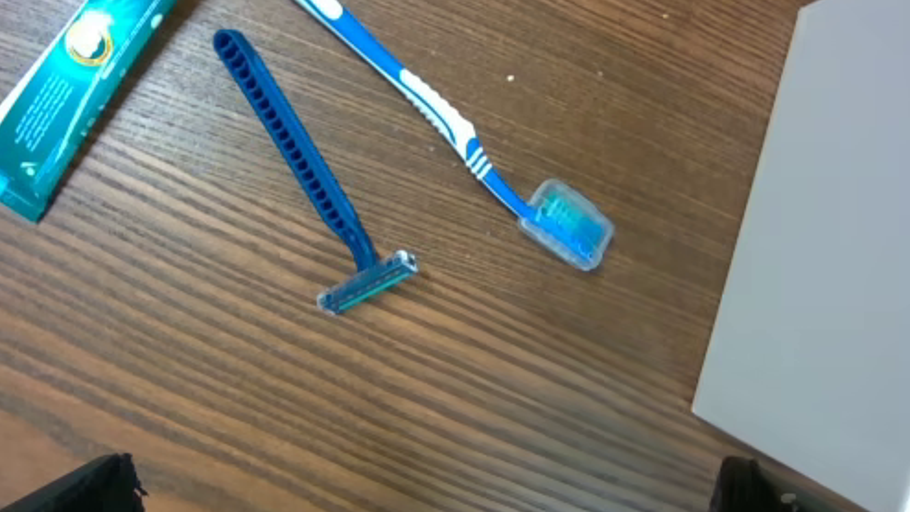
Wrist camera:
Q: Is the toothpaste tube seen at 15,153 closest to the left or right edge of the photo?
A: Left.
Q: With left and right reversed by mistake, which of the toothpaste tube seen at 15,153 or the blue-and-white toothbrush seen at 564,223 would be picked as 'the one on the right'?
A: The toothpaste tube.
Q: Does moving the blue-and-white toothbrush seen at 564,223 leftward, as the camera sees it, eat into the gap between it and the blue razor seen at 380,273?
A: Yes.
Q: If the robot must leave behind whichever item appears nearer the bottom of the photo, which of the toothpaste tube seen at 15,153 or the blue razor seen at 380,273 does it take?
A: The toothpaste tube.
